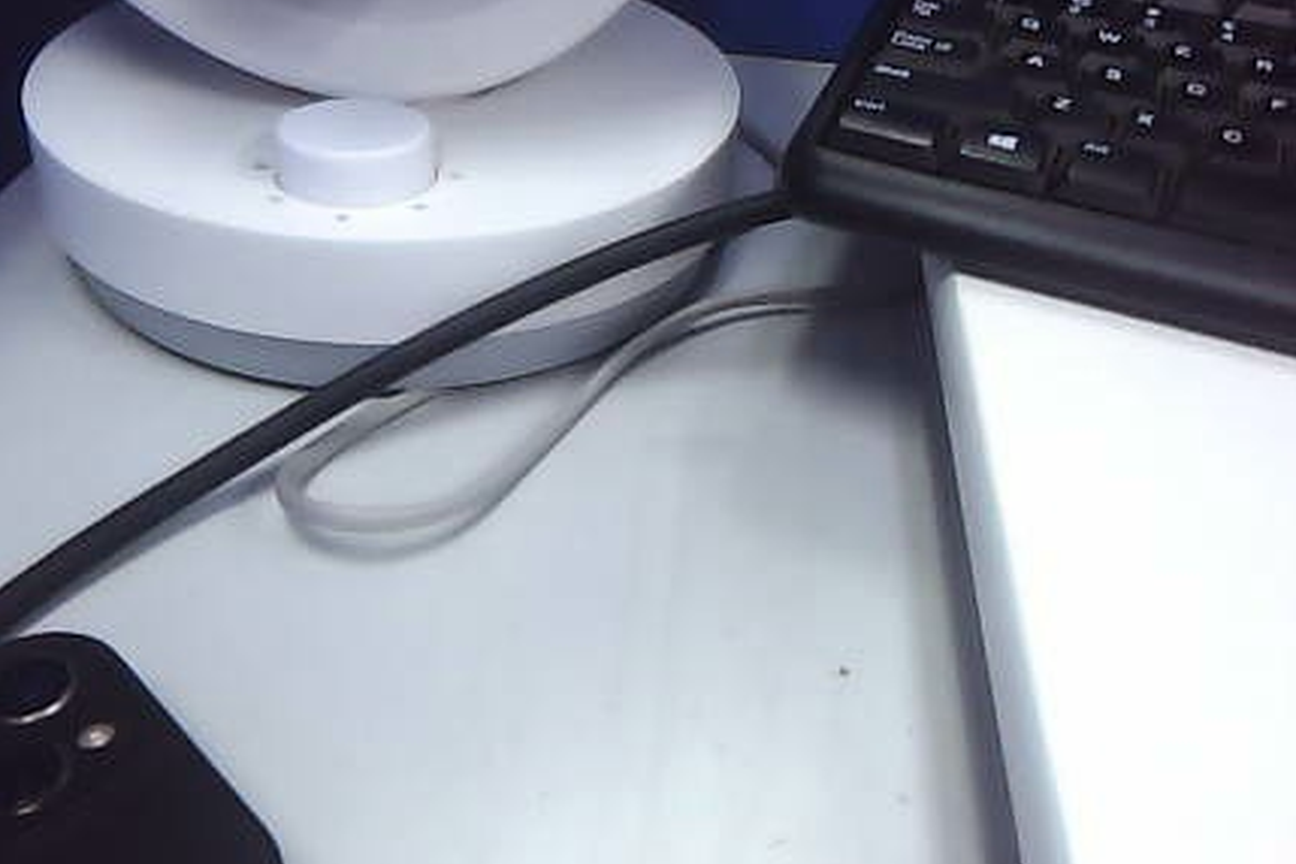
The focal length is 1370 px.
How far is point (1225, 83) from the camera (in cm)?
32.3
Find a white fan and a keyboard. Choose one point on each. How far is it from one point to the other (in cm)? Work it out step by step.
White fan: at (518, 113), depth ≈ 36.7 cm
Keyboard: at (1234, 152), depth ≈ 30.1 cm
Gap across the image ≈ 16.2 cm
Depth gap = 36.7 - 30.1 = 6.6 cm
Distance = sqrt(gap across the image^2 + depth gap^2) = sqrt(16.2^2 + 6.6^2) = 17.5 cm
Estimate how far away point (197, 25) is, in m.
0.348
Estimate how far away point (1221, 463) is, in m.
0.247
